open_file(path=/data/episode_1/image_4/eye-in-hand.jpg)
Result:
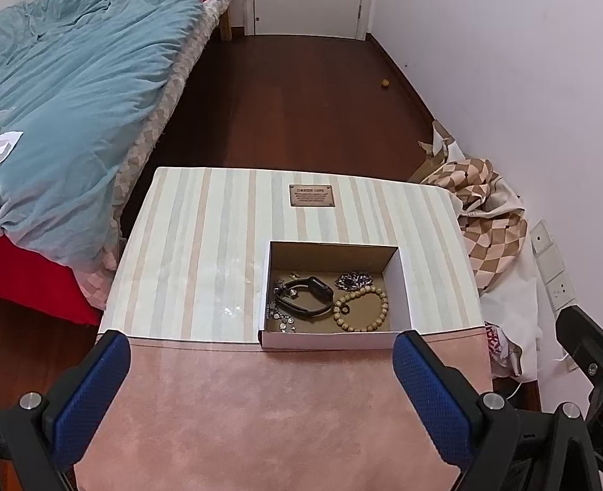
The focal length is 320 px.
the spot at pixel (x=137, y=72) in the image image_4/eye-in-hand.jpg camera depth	58.7 cm.
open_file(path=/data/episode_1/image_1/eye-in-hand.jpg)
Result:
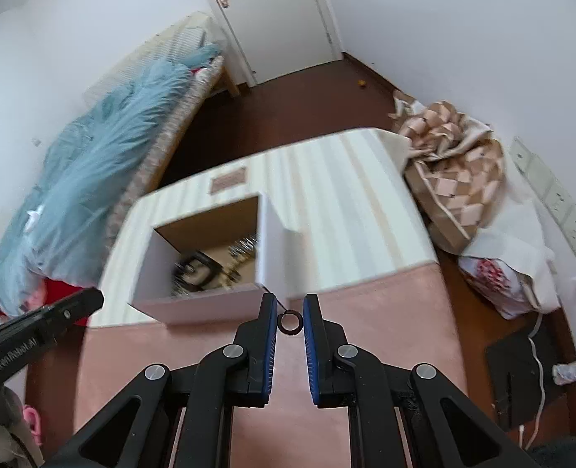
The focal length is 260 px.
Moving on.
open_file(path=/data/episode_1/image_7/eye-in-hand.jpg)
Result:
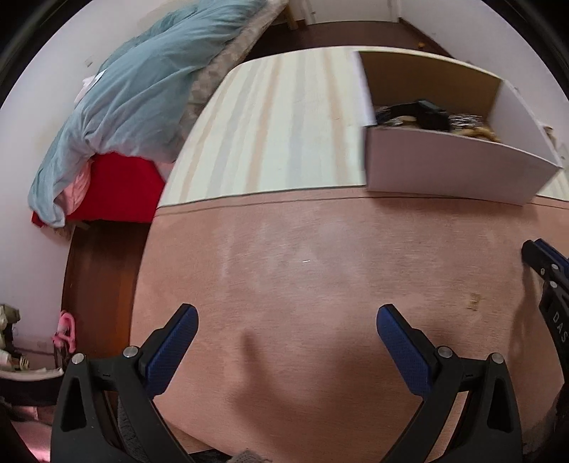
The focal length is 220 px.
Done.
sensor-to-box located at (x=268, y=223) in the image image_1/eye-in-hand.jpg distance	26.8 cm.
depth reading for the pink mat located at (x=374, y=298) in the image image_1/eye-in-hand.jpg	24.5 cm.
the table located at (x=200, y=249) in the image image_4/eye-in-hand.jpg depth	46.7 cm.
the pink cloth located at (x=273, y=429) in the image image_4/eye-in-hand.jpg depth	34.0 cm.
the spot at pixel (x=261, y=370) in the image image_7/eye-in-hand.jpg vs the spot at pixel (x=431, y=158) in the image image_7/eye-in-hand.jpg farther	The spot at pixel (x=261, y=370) in the image image_7/eye-in-hand.jpg.
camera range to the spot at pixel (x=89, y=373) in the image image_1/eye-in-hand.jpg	29.1 cm.
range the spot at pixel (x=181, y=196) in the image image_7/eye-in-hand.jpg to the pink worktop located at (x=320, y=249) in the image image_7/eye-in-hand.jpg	16.6 cm.
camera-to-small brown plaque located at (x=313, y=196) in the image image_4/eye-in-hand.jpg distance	54.6 cm.
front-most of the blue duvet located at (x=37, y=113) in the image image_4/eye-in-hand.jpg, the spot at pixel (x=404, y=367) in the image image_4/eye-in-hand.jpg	The spot at pixel (x=404, y=367) in the image image_4/eye-in-hand.jpg.
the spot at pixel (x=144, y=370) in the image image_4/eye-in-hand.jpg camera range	35.7 cm.
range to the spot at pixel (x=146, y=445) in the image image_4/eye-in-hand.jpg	30.4 cm.
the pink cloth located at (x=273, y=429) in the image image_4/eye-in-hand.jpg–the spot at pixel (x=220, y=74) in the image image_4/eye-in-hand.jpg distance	182.7 cm.
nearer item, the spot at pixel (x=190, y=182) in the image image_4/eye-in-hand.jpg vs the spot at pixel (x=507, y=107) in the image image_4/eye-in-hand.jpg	The spot at pixel (x=190, y=182) in the image image_4/eye-in-hand.jpg.
